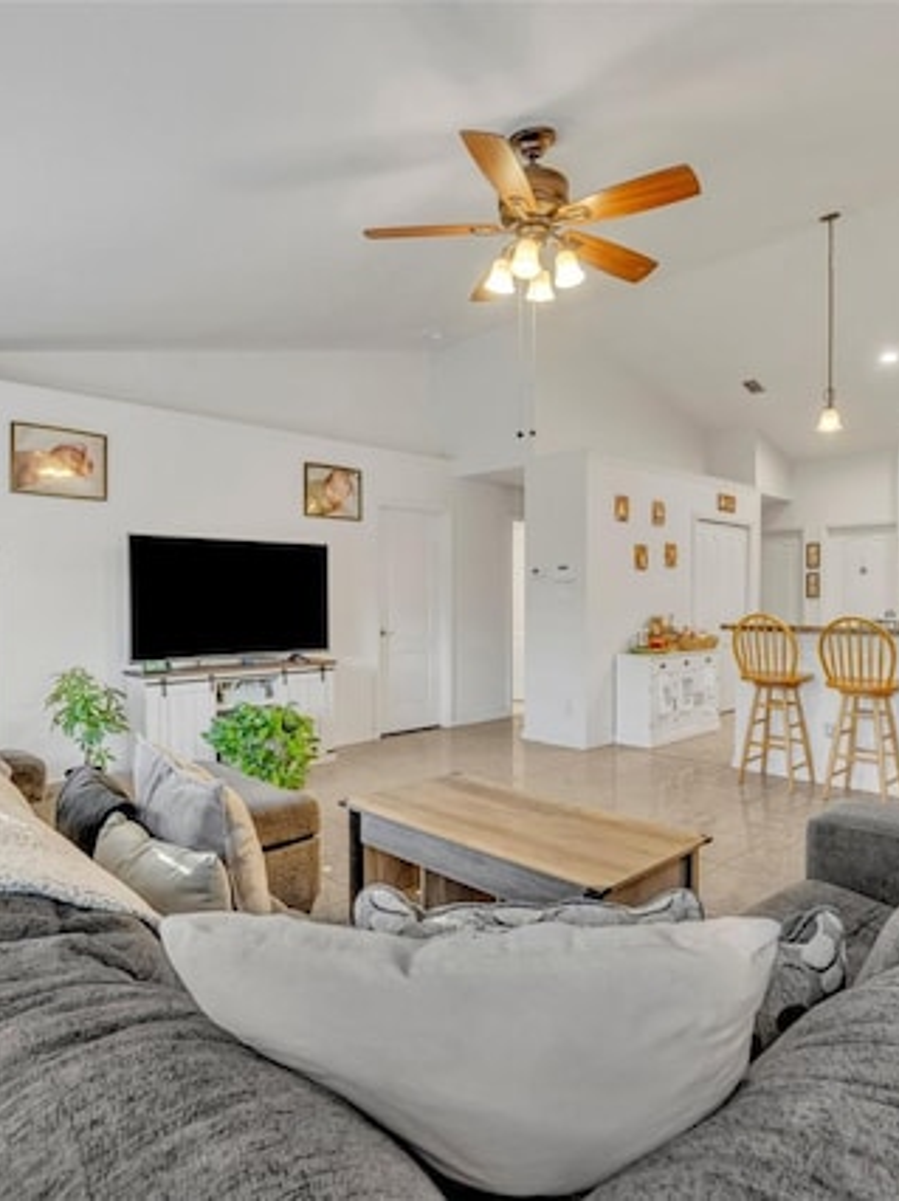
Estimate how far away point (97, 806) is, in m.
1.864
